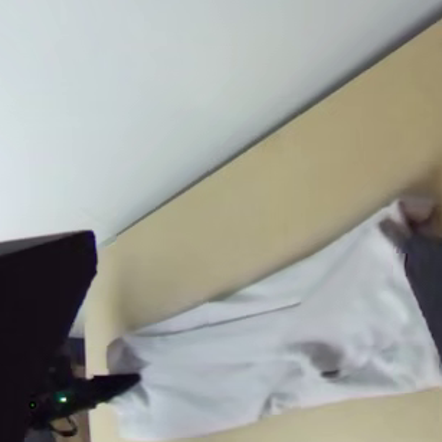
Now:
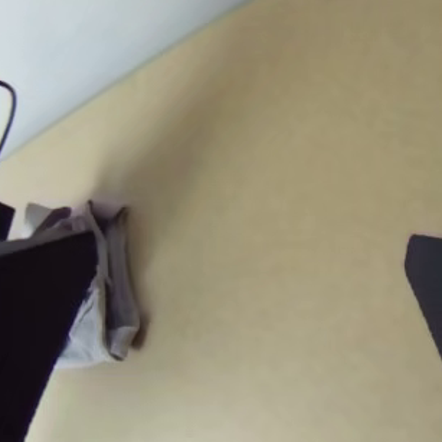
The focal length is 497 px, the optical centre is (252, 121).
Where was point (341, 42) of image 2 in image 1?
out of view
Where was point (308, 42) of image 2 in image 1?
out of view
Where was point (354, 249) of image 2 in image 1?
out of view
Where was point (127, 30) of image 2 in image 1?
[257, 96]
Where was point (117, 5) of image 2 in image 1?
[246, 74]
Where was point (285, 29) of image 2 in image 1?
[422, 88]
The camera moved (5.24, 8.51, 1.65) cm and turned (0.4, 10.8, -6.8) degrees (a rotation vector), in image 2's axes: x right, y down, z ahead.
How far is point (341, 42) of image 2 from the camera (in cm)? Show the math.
Same point in image 1: out of view, so can't triangulate
Estimated depth ≈ 48.8 cm
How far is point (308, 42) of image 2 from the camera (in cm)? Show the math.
Same point in image 1: out of view, so can't triangulate
Estimated depth ≈ 51.2 cm
